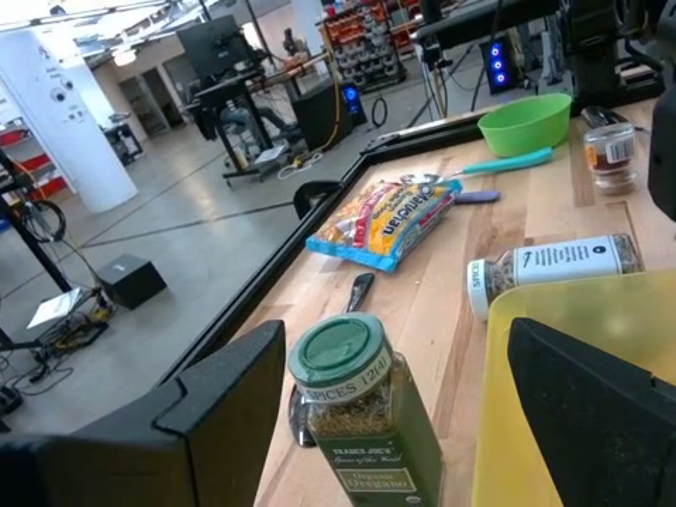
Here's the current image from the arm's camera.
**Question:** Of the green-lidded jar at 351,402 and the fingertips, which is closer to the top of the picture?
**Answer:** The fingertips

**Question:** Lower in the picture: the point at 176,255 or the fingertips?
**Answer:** The fingertips

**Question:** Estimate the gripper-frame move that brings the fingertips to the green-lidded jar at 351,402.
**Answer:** Left by 1.2 cm; down by 7.2 cm; forward by 7.0 cm

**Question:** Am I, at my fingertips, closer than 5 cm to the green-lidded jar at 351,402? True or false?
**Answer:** False

